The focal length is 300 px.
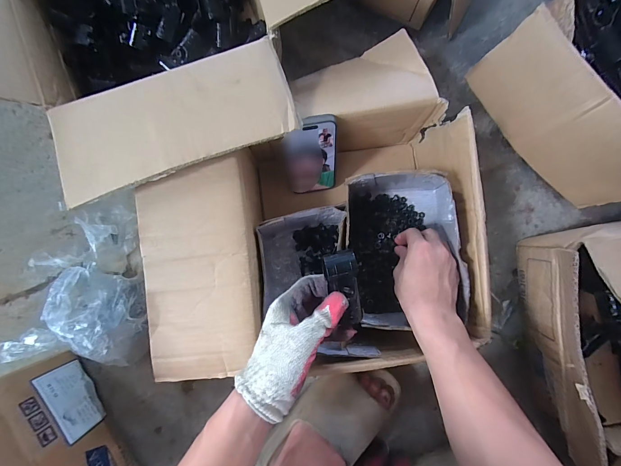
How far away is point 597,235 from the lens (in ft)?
1.281

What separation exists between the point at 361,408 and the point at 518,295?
1.053 ft

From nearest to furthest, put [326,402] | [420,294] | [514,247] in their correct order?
[420,294]
[326,402]
[514,247]

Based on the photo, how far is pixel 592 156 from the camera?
44.6 centimetres

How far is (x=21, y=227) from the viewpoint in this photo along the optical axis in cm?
50.5

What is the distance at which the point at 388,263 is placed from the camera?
18.40 inches

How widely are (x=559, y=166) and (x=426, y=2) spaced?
338mm

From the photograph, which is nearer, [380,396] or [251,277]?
[251,277]

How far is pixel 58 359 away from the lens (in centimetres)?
45.6

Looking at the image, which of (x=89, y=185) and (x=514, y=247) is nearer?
(x=89, y=185)

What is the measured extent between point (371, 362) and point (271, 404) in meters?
0.146

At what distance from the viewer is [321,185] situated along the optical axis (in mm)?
498

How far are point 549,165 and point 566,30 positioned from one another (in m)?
0.192

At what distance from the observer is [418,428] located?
0.507m

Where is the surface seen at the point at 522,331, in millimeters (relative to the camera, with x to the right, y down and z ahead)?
(354, 164, 500)

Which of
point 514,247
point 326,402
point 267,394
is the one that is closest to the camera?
point 267,394

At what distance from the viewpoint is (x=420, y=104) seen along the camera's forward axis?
390mm

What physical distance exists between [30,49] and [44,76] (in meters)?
0.035

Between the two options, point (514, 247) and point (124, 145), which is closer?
point (124, 145)

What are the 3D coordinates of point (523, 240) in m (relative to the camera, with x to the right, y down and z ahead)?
(0.366, 0.014, 0.514)

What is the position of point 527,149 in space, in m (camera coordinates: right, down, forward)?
(0.365, -0.140, 0.502)

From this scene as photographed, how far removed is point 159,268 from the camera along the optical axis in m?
0.377

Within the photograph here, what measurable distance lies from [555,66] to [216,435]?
61.3cm
